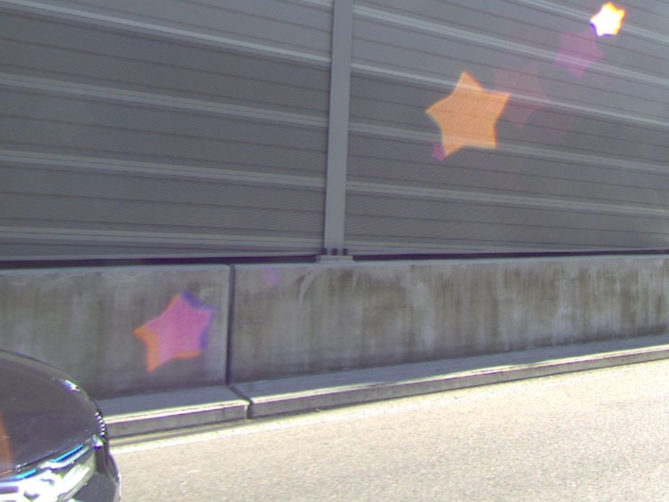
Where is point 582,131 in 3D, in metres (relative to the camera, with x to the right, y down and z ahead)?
(2.70, -1.26, 7.23)

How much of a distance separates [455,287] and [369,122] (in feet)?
5.44

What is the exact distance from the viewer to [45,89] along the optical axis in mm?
4689

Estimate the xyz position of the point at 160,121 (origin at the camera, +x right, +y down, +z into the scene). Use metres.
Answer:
(-1.31, -0.94, 5.09)

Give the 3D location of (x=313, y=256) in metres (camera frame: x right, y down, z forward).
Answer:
(-0.18, 0.05, 5.67)

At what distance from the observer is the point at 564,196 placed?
714 cm

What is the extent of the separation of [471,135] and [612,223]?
2.27 meters

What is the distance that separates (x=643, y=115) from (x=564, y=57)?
1393mm

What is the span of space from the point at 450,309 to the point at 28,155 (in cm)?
374

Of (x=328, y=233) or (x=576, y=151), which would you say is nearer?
(x=328, y=233)

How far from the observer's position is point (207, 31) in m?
5.22

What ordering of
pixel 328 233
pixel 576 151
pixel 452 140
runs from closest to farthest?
pixel 328 233 → pixel 452 140 → pixel 576 151

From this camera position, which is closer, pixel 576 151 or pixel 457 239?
pixel 457 239

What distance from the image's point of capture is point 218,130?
5.29 metres

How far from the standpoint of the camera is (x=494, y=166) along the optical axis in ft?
21.8

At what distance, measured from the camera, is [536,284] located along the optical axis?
676 cm

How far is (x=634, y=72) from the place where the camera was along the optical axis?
760cm

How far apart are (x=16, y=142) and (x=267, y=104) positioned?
6.18 feet

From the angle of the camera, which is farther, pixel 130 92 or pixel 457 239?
pixel 457 239

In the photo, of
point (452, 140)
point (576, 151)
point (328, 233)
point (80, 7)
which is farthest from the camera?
point (576, 151)

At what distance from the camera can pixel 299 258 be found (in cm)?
564

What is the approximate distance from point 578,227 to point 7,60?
222 inches

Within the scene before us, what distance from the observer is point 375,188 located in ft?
19.9
